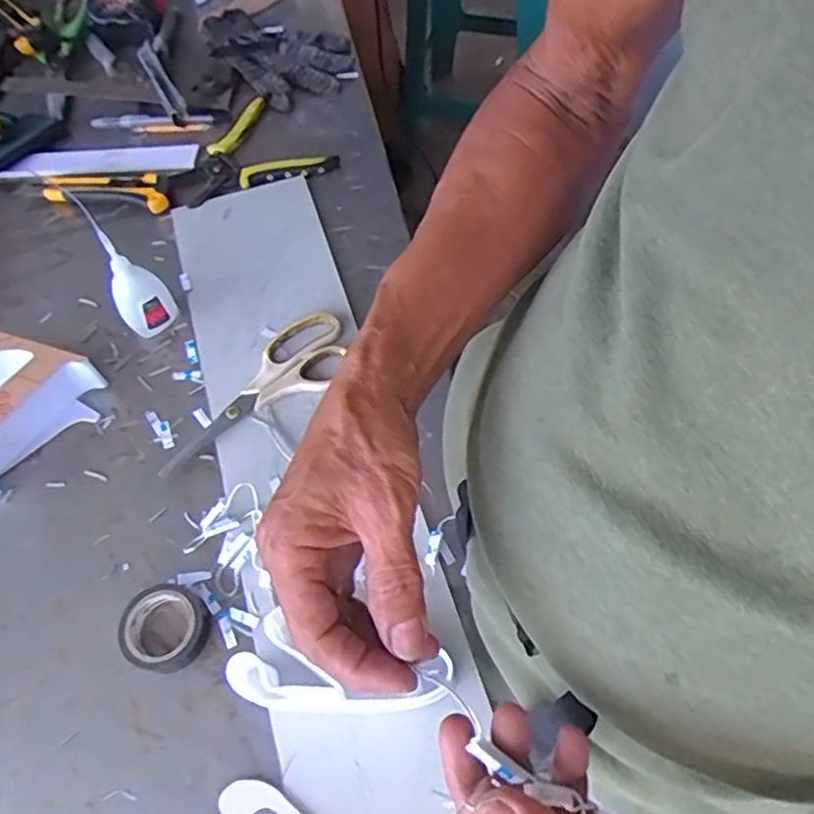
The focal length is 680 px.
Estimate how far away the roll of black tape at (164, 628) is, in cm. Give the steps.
Opposite edges: (117, 629), (210, 629)
Actual size parallel to the image plane ≈ 6.4 cm
Size in pixels = 210 − 117 = 93 px
Depth = focal length × actual size / size in pixels = 680 × 6.4 / 93 = 46.8 cm
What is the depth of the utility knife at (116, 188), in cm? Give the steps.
Opposite edges: (42, 194), (166, 194)
Actual size parallel to the image plane ≈ 12.6 cm
Size in pixels = 166 − 42 = 124 px
Depth = focal length × actual size / size in pixels = 680 × 12.6 / 124 = 69.1 cm
